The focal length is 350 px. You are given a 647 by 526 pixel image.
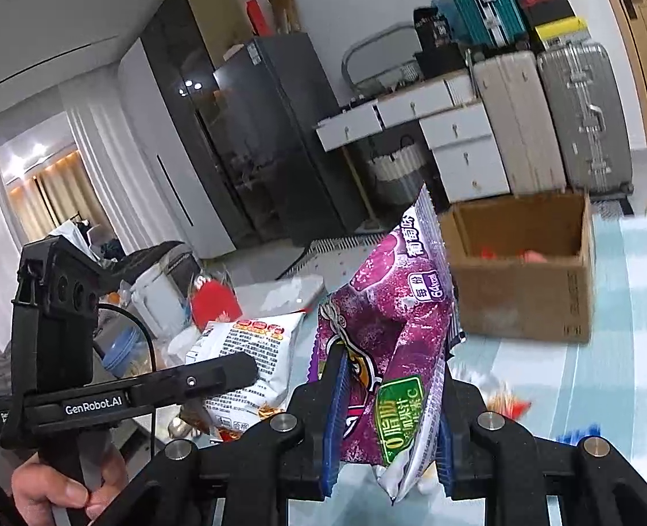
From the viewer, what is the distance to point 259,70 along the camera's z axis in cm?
222.6

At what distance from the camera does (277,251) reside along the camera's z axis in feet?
10.397

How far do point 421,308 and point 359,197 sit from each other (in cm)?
254.9

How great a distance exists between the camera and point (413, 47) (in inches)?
80.39

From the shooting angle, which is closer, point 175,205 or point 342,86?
point 342,86

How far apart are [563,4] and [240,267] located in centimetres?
323.7

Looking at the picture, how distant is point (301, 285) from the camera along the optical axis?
1.057 m

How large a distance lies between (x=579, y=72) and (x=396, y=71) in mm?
1303

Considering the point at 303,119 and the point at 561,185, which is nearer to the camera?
the point at 561,185

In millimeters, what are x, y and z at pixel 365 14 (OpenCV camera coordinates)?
(232, -1854, 2144)

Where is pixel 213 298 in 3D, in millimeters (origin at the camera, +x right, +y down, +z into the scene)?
(-339, 106, 1037)

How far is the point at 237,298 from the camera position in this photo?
1.234 m

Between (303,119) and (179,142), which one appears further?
(179,142)

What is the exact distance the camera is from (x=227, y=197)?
337.6 centimetres

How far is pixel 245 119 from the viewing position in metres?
2.585

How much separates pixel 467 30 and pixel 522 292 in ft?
5.932

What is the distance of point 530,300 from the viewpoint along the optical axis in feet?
1.069

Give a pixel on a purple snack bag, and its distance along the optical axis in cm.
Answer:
(391, 309), 10.9 cm

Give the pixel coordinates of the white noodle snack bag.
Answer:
(248, 349)
